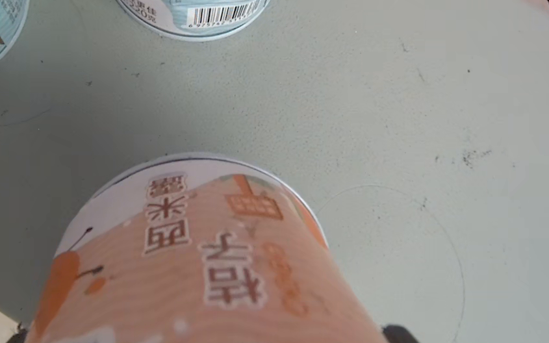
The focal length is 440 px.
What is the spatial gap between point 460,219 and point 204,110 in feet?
0.341

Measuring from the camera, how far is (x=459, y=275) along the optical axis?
17.7 cm

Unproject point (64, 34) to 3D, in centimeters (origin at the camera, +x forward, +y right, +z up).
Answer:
(15.2, -8.1, 4.9)

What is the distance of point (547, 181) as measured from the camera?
7.67 inches

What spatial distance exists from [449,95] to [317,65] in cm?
5.6

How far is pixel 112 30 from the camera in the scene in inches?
6.19

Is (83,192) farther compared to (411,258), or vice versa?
(411,258)

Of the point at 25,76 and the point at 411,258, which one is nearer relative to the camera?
the point at 25,76

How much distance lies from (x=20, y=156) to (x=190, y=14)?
7.6 centimetres

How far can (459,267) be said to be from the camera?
0.582ft

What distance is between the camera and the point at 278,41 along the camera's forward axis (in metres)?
0.176

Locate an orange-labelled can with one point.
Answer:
(180, 279)

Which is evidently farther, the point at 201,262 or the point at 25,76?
the point at 25,76

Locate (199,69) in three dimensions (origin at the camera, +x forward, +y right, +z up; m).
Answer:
(0.164, -0.030, 0.038)

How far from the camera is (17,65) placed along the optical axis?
14.5 centimetres

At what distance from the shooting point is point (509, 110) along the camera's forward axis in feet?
0.648

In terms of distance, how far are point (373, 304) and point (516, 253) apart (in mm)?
60

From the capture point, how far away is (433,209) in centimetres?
17.9
